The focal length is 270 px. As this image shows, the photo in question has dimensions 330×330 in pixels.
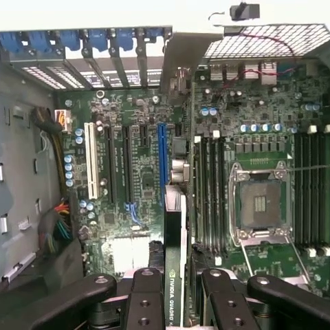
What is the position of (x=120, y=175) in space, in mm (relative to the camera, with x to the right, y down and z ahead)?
(-53, 13, 318)

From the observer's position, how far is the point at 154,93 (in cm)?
31.6

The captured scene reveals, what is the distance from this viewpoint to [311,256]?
1.040 feet

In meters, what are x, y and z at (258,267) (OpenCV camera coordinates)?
(0.116, 0.128, 0.333)

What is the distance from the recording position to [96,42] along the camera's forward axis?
0.633 feet

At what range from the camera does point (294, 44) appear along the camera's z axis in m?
0.238

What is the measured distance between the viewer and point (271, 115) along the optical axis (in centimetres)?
32.4

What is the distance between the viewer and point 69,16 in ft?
0.529

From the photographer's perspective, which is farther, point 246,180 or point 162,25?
point 246,180

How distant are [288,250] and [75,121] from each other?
30.2 cm

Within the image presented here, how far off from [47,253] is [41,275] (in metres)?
0.043

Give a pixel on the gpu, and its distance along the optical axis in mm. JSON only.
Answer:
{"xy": [175, 248], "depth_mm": 131}

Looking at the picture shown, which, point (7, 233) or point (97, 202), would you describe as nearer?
point (7, 233)

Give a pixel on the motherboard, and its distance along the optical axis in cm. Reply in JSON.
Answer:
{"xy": [268, 117], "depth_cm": 32.3}

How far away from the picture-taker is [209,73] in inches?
12.12

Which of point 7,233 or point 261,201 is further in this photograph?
point 261,201

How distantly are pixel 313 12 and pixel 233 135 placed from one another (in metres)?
0.165

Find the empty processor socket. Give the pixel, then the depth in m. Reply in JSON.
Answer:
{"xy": [262, 202], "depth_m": 0.329}

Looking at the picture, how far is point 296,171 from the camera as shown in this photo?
32.6 centimetres

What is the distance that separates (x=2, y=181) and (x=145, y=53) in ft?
0.473
